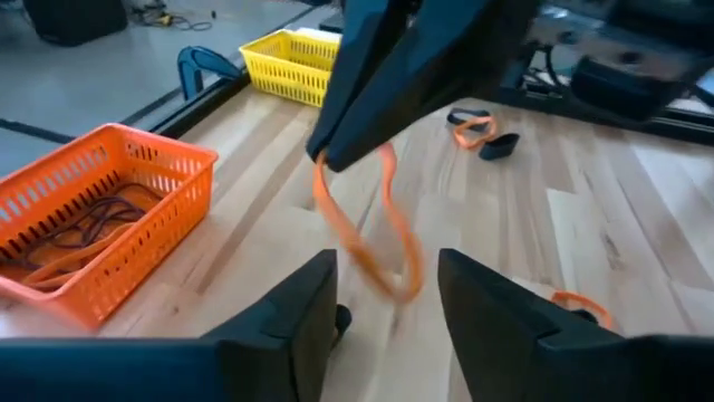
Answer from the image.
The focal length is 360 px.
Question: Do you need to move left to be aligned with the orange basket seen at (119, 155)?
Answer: yes

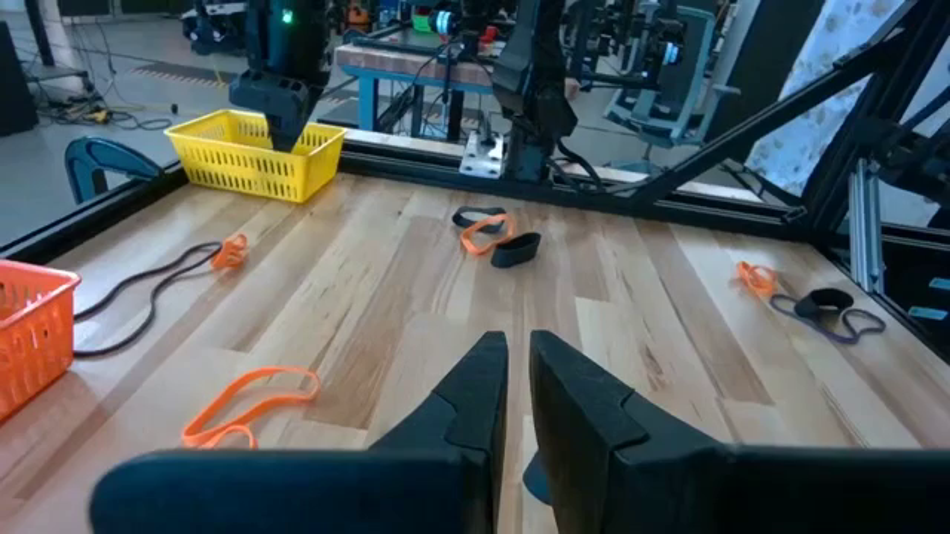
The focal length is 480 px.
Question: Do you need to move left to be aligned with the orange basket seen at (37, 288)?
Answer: yes

